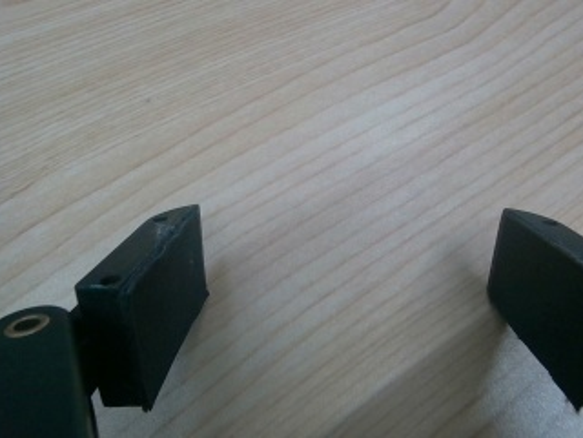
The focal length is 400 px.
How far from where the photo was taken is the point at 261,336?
0.10 metres

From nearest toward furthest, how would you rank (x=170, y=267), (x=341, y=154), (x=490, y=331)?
1. (x=170, y=267)
2. (x=490, y=331)
3. (x=341, y=154)

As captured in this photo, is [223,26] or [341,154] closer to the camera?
[341,154]

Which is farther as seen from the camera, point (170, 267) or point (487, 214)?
point (487, 214)

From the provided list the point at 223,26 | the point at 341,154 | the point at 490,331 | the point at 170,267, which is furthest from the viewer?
the point at 223,26

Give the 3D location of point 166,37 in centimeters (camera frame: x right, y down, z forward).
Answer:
(-4.6, -6.7, 14.9)

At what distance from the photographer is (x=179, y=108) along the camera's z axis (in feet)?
0.43

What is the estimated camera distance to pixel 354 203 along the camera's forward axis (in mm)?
113

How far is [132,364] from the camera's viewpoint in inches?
2.57

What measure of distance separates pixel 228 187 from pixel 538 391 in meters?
0.10

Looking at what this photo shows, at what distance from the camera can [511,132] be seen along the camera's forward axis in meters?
0.12

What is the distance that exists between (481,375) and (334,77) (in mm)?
102

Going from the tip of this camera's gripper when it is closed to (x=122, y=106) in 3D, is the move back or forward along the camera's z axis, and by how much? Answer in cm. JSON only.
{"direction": "forward", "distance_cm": 2.1}

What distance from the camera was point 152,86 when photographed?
138 millimetres

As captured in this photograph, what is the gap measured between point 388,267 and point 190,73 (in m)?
0.10

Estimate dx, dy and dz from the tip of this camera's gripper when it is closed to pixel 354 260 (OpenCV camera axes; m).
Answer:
(0.001, 0.003, -0.008)

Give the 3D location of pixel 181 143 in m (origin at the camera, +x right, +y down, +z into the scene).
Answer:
(-0.034, -0.024, 0.126)

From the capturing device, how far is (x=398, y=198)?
0.373 ft

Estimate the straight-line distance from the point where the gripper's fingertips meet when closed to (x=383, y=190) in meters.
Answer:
0.02

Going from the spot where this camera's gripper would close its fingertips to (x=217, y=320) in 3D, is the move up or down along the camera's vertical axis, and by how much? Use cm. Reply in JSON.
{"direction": "down", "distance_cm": 1.8}

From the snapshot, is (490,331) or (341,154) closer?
(490,331)

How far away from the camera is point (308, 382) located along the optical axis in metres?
0.09

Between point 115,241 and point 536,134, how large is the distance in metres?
0.13

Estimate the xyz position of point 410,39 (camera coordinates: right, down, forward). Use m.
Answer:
(0.044, -0.067, 0.145)

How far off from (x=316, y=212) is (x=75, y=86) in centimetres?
9.6

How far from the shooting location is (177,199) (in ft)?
0.38

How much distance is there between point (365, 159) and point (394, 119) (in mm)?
19
